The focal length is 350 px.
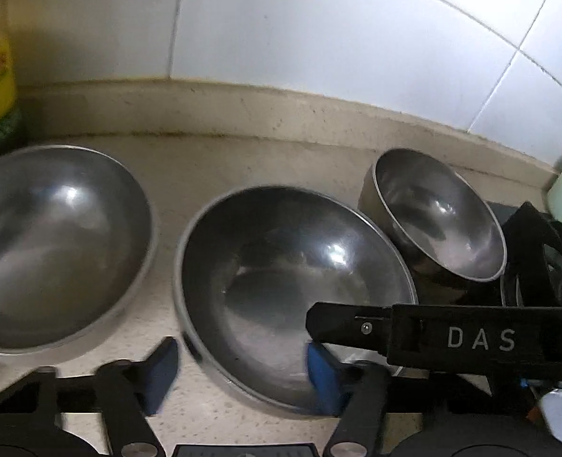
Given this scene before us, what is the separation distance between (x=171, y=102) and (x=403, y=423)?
260 millimetres

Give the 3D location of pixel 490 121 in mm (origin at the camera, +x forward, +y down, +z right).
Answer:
(353, -131, 248)

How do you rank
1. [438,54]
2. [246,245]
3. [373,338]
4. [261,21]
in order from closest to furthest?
[373,338] → [246,245] → [261,21] → [438,54]

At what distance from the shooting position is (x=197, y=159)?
0.253 meters

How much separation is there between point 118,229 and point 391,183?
0.564 feet

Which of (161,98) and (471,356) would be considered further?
(161,98)

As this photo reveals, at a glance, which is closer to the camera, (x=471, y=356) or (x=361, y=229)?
(x=471, y=356)

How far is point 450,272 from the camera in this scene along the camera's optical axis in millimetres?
175

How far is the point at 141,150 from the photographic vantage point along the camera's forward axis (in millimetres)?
243

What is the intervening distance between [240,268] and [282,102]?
0.160 m

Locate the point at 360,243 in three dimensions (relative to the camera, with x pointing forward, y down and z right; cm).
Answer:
(17.7, 0.7, 4.0)

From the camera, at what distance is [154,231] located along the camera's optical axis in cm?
14.1

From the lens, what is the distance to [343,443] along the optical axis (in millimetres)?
61

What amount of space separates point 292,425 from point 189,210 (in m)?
0.142

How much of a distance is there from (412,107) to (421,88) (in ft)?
0.077

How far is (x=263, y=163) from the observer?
0.891 feet

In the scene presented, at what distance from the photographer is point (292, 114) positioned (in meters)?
0.281

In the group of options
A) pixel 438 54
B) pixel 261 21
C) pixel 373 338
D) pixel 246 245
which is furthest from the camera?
pixel 438 54

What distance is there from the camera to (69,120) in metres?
0.223

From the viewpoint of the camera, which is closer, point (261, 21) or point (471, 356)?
point (471, 356)

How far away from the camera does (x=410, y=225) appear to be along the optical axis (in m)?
0.238

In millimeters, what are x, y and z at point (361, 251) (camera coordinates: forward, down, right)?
(177, 11, 41)

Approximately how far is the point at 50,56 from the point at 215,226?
18.4 cm
